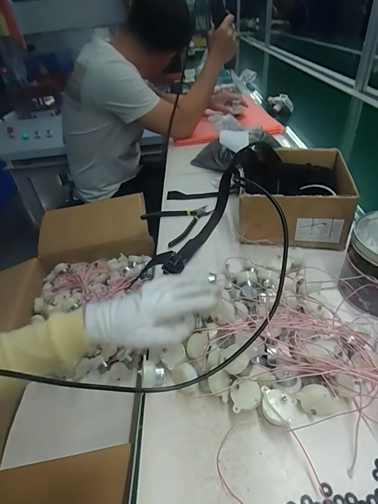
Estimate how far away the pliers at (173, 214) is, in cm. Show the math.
Edge pixels: (168, 244), (206, 207)
True size across the line of sight: about 11.7 cm
Size in the image = sqrt((206 - 168)^2 + (244 - 207)^2) = 53 px
Focal length: about 310 px
Distance = focal length * true size / size in the image = 310 * 11.7 / 53 = 68.4 cm
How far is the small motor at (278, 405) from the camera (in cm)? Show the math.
Edge pixels: (278, 389), (278, 425)
True size across the line of sight: about 3.9 cm
Size in the image = 425 - 389 = 36 px
Distance = focal length * true size / size in the image = 310 * 3.9 / 36 = 33.6 cm
